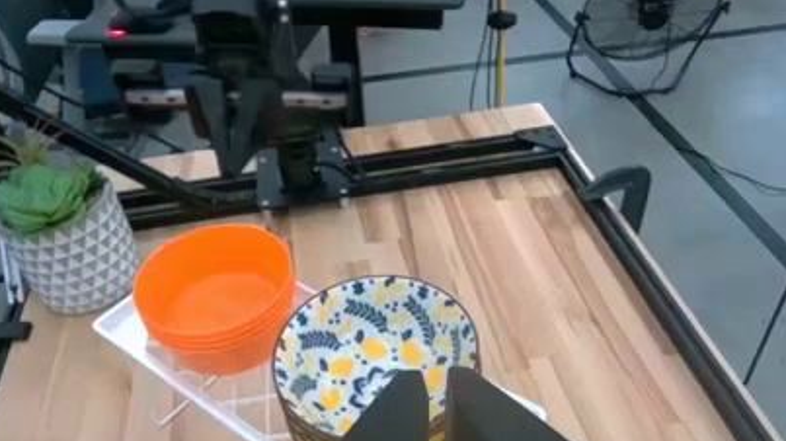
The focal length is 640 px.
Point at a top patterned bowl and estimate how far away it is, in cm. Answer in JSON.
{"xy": [379, 328], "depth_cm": 43.1}
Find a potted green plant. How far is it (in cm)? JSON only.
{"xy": [59, 217], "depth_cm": 67.4}
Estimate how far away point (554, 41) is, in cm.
317.6
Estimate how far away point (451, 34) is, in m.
3.201
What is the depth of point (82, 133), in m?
0.765
